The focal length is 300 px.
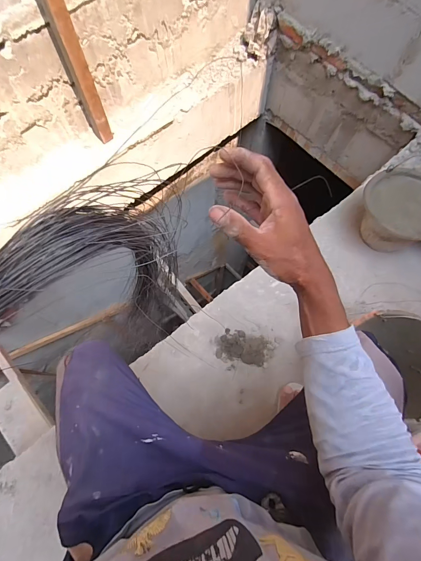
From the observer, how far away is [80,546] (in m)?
0.426

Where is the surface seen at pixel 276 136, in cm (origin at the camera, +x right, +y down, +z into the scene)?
(40.1, -86.1, 188.3)

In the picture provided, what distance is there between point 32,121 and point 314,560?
1.435 meters

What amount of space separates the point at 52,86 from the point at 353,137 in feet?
4.266

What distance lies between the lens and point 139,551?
0.302m

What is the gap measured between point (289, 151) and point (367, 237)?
1.058 metres

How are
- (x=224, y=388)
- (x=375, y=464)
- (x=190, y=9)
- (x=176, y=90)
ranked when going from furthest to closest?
(x=176, y=90), (x=190, y=9), (x=224, y=388), (x=375, y=464)

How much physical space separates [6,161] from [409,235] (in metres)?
1.413

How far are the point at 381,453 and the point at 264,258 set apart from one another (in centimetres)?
23.0

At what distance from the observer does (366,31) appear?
118.7 cm

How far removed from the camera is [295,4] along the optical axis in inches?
52.13

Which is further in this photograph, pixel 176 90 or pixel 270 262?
pixel 176 90

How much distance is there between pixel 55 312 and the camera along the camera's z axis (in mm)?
1993

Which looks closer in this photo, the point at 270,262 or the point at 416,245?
the point at 270,262

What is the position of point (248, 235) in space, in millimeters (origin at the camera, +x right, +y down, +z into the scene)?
(37, -43, 294)

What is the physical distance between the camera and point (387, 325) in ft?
2.365

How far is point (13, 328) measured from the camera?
1.766 m

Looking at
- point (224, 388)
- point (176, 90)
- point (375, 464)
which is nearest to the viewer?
point (375, 464)

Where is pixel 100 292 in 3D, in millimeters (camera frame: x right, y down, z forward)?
(-803, 98, 2161)

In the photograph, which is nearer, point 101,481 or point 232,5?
point 101,481

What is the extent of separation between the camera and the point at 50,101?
3.763ft

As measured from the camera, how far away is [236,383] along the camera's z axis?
0.815m

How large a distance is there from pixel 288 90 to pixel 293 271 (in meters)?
1.652
